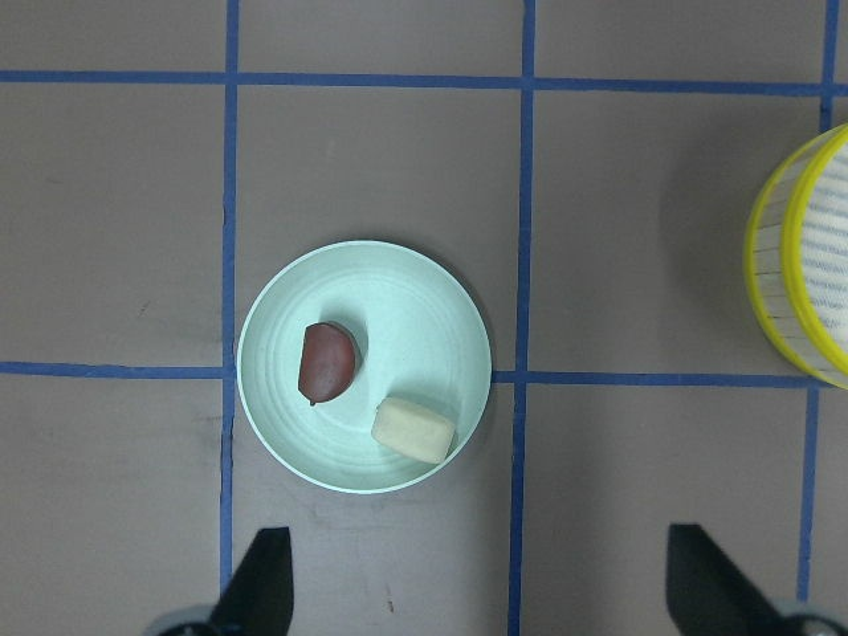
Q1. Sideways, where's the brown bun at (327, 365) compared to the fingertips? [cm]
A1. Measured sideways from the fingers, the position of the brown bun at (327, 365) is 8.9 centimeters to the left.

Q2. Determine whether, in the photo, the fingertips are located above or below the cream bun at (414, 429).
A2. The fingertips appear below the cream bun at (414, 429) in the photo.

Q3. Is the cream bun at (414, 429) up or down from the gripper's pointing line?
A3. For pointing at the cream bun at (414, 429), the required vertical shift in the end effector's frame is down.

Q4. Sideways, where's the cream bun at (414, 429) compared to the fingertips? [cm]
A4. Measured sideways from the fingers, the position of the cream bun at (414, 429) is 2.3 centimeters to the left.

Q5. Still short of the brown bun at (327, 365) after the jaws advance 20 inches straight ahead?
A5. no

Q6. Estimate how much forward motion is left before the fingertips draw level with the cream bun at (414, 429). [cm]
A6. The cream bun at (414, 429) lies ahead of the gripper tips, along the gripper axis, by 29.8 centimeters.

